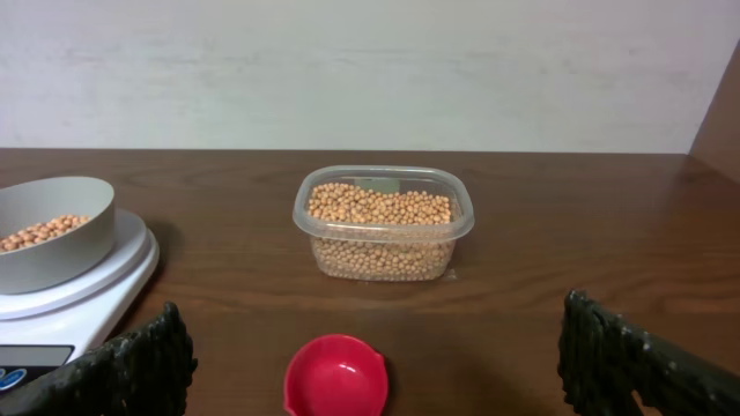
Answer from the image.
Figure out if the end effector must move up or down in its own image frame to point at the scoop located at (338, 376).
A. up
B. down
B
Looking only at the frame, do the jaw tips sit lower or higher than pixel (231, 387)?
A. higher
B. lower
A
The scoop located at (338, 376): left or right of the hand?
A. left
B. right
A
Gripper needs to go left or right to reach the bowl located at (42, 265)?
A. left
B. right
A
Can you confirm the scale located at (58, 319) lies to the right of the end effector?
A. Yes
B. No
B
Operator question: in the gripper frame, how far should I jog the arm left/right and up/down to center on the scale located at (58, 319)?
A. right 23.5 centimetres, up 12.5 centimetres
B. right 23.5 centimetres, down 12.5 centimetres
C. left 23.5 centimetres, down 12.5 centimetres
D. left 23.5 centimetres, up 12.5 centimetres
C
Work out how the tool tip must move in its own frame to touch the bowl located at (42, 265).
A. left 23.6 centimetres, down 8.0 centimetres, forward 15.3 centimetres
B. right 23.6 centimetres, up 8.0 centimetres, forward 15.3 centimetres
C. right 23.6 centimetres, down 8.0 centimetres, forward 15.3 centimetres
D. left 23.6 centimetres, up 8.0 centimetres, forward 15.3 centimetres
A
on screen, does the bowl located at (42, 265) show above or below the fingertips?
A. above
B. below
A
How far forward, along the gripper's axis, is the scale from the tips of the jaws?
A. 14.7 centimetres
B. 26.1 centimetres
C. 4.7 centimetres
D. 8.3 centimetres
A
